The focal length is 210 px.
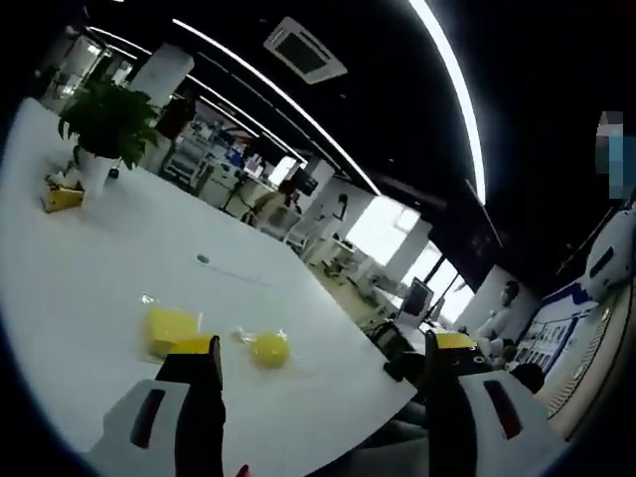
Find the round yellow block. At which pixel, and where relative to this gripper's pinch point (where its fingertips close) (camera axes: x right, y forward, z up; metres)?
(268,348), offset (-0.110, 0.265, -0.178)

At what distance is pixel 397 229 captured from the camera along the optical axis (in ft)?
17.66

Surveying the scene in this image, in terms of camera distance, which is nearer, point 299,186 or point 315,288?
point 315,288

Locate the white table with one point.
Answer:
[79,268]

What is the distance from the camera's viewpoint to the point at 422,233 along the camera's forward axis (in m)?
4.99

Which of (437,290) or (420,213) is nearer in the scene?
(437,290)

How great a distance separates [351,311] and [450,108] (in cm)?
355.9

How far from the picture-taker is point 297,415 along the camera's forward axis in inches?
11.48

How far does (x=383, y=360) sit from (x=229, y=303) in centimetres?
64.6

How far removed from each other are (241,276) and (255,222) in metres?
2.04

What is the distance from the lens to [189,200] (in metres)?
0.90

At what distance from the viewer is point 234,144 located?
18.426 feet

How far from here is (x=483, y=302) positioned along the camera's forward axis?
10.996 ft

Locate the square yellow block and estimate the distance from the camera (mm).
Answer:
(169,326), 249 mm

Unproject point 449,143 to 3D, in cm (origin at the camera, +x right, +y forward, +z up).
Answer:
(179.4, 235.2, 134.3)

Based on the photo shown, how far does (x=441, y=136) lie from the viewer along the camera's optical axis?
7.690 feet

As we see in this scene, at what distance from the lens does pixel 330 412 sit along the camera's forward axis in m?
0.34

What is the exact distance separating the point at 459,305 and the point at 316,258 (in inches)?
133.78

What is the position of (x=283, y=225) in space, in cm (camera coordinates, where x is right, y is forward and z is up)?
(-49.6, 267.2, 17.8)

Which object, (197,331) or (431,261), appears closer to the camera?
(197,331)
